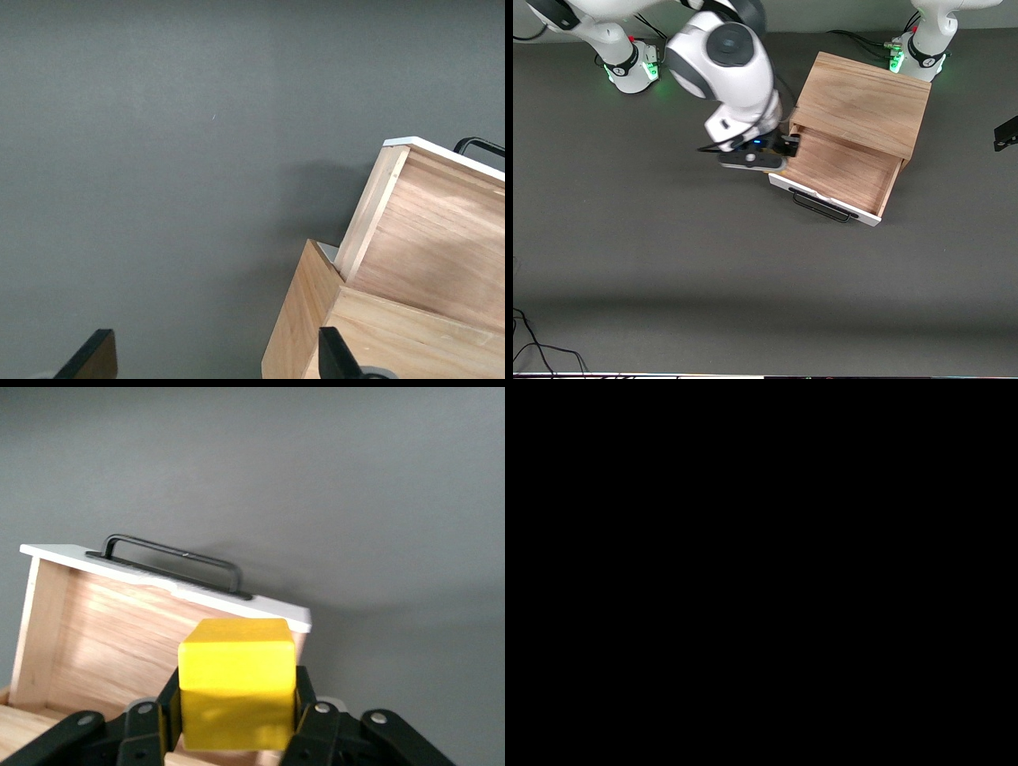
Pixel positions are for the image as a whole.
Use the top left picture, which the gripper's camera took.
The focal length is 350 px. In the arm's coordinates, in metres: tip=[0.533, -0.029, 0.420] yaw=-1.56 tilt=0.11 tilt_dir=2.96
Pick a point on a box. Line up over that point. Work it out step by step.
Box: pixel (382, 360)
Where the gripper would land: (240, 205)
Error right in the picture ~ 0.171 m
Error up in the picture ~ -0.156 m
Picture right, in the arm's axes = (cos(yaw), sin(yaw)) = (cos(-1.56), sin(-1.56)) = (0.011, -1.000)
Picture up, in the arm's axes = (-sin(yaw), cos(yaw)) = (1.000, 0.011)
Move = error right * picture right + error up * picture up = 0.171 * (0.011, -1.000) + (-0.156) * (1.000, 0.011) = (-0.154, -0.173) m
Goal = tip + move = (0.533, -0.029) + (-0.154, -0.173) = (0.379, -0.202) m
Length of the move = sqrt((-0.154)**2 + (-0.173)**2) = 0.232 m
Already lined up (within 0.02 m)? 0.232 >= 0.02, so no
